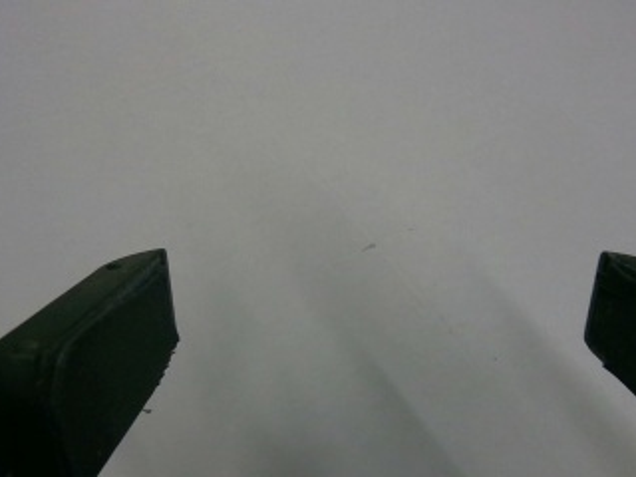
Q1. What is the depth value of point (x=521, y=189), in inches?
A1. ~7.2 inches

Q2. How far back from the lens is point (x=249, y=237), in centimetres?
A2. ~15.8 centimetres

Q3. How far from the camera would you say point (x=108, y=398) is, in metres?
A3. ~0.068 metres

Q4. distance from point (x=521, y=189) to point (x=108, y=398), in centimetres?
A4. ~17.2 centimetres

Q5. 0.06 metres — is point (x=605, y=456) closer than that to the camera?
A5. nope

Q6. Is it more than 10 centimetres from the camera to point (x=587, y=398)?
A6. yep

